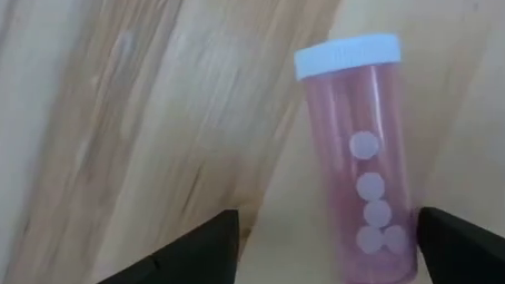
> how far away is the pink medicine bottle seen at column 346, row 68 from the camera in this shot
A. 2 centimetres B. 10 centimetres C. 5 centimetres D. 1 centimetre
B. 10 centimetres
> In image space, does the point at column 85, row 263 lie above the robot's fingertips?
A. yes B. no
B. no
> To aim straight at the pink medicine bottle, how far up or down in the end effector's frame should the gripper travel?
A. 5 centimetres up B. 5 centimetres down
A. 5 centimetres up
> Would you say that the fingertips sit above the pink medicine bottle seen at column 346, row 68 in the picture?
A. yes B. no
B. no
